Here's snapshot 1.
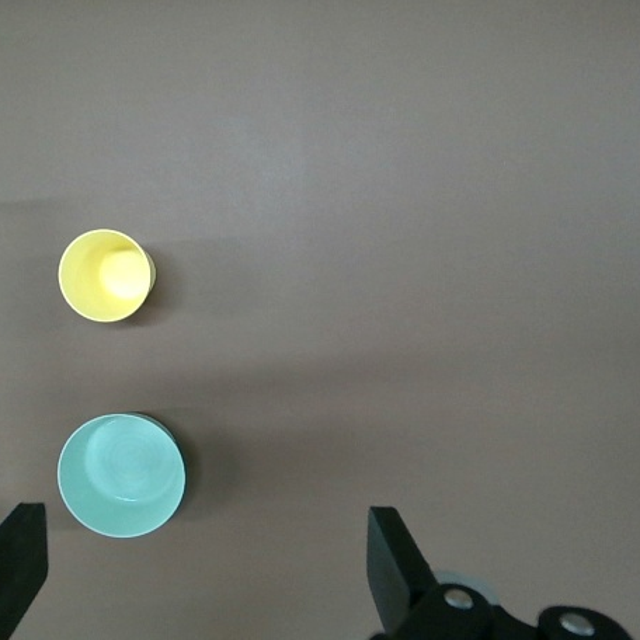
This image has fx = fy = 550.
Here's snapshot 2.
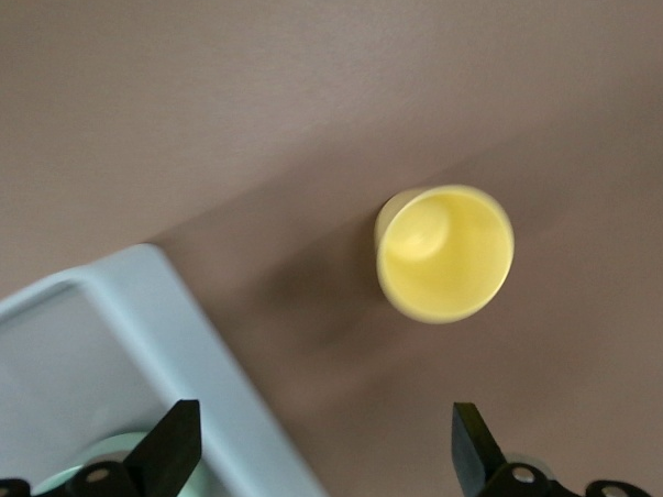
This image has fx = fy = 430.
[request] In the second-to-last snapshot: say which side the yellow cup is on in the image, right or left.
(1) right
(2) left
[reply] 2
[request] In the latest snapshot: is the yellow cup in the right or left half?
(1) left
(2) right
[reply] 2
